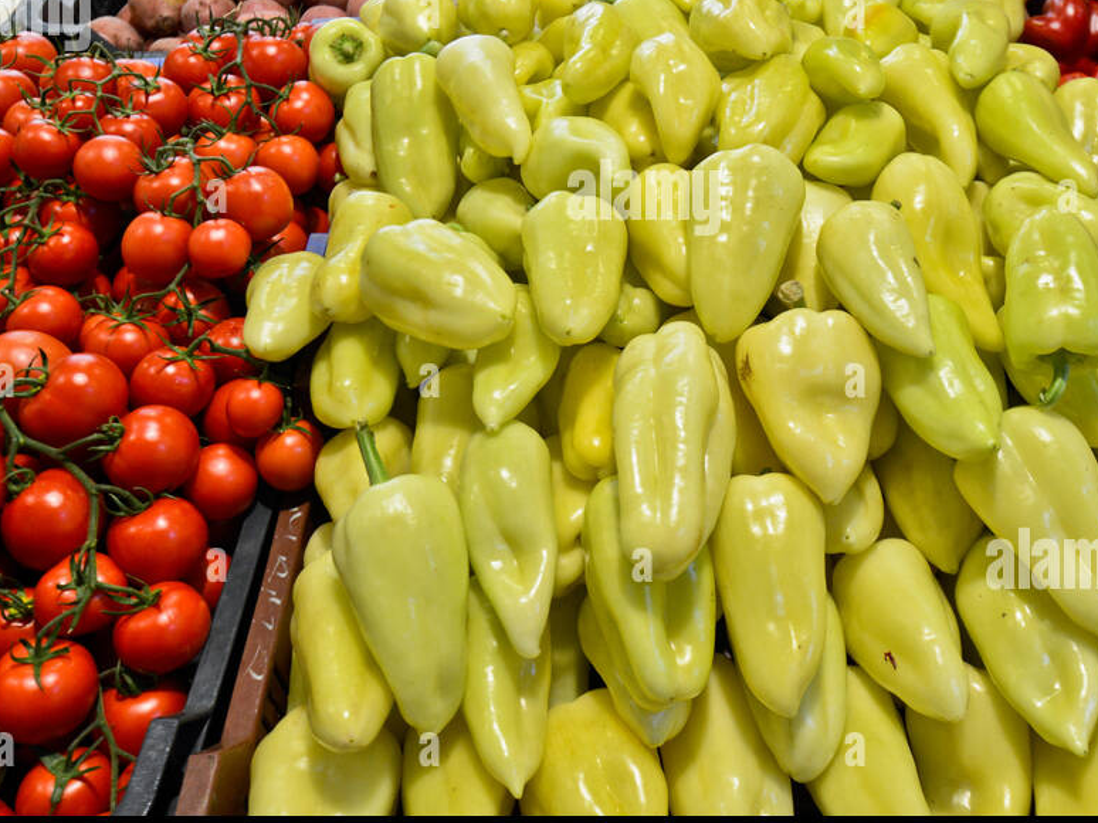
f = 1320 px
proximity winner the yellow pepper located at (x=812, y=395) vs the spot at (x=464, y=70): The yellow pepper located at (x=812, y=395)
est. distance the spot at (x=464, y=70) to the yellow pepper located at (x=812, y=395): 0.242 m
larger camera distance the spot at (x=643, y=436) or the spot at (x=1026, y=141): The spot at (x=1026, y=141)
